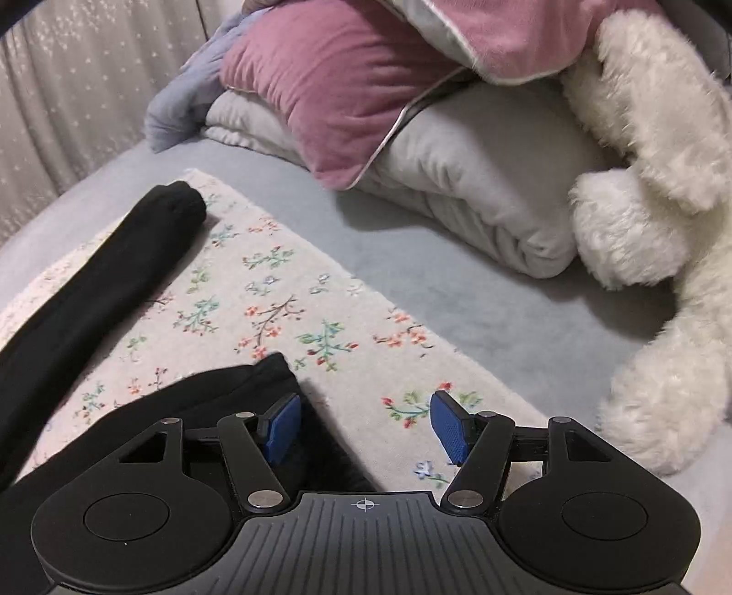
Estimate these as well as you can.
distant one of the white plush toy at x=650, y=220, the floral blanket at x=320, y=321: floral blanket
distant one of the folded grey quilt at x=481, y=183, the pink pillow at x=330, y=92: pink pillow
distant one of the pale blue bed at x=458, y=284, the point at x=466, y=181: pale blue bed at x=458, y=284
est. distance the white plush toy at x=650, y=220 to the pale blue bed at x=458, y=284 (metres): 0.145
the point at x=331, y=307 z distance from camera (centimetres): 24.4
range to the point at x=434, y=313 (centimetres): 22.9
